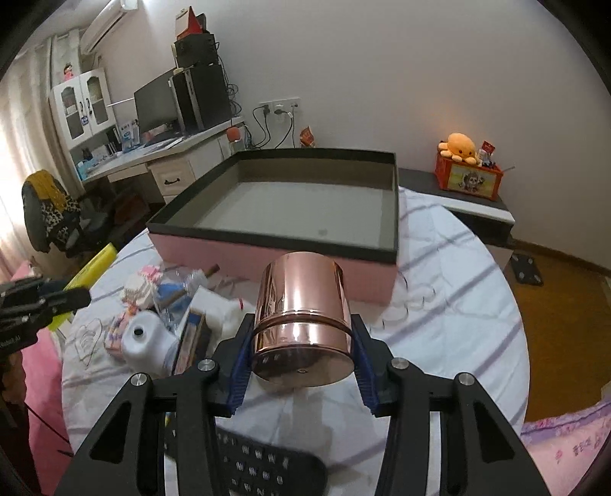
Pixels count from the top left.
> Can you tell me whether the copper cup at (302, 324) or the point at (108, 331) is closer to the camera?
the copper cup at (302, 324)
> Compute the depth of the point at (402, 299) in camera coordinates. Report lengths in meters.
roughly 0.194 m
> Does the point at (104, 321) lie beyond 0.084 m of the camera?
yes
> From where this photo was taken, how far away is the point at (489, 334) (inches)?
roughly 5.8 in
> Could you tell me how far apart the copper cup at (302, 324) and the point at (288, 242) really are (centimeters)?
roughly 10.6 cm
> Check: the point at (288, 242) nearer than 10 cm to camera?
no
